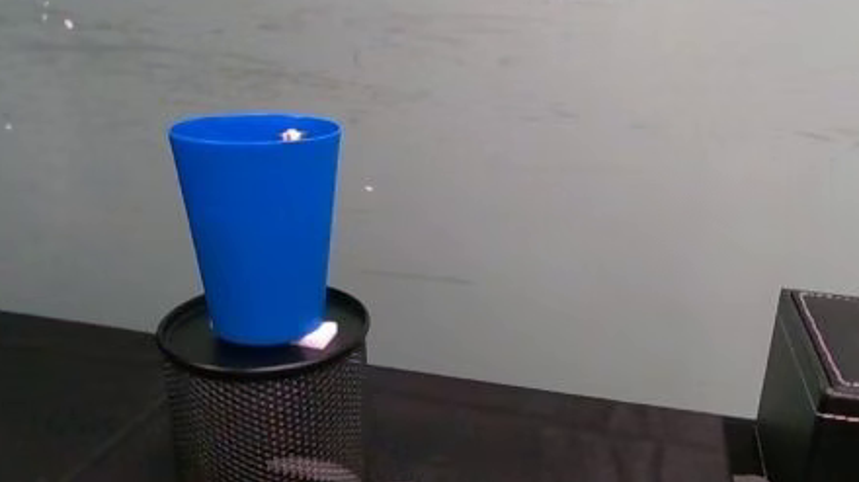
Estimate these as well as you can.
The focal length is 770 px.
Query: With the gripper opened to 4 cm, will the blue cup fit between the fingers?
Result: No.
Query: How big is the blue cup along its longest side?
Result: 9.5 cm.
